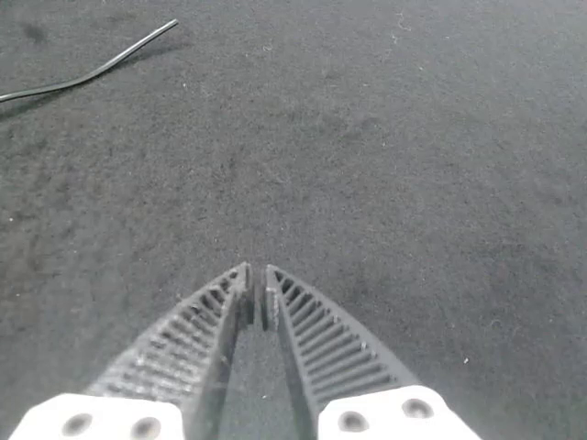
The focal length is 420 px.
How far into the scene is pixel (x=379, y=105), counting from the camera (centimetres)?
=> 24.5cm.
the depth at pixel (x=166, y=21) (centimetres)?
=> 27.2cm.
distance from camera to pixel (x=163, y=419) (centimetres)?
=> 7.4cm.
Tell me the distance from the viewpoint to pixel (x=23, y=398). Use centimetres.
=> 16.2cm.
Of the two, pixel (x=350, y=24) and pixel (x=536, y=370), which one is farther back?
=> Pixel (x=350, y=24).
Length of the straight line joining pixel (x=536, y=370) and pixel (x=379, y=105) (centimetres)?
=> 15.6cm.
